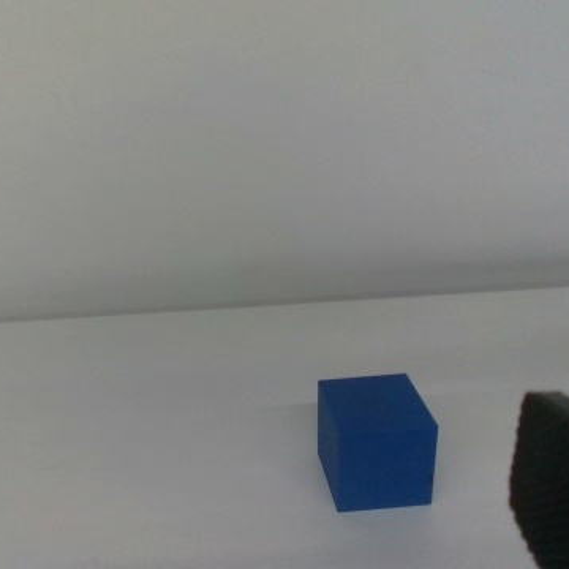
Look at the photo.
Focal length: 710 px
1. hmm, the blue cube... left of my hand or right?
Right.
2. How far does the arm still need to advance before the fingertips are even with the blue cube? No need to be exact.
20 centimeters.
